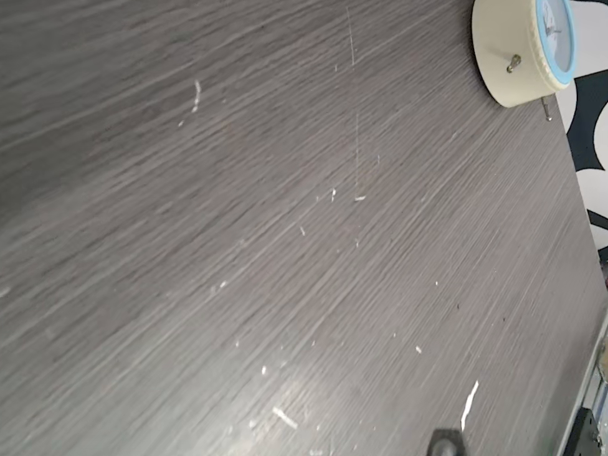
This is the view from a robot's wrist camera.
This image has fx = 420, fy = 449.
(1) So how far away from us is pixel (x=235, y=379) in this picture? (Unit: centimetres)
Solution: 19.3 centimetres
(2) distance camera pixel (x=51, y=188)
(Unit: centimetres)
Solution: 16.6 centimetres
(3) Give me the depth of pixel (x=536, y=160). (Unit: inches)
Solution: 13.8 inches
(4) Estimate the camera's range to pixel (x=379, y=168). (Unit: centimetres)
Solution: 24.3 centimetres
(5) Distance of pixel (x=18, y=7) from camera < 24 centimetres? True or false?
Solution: true
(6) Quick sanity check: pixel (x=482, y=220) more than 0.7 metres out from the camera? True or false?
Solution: false
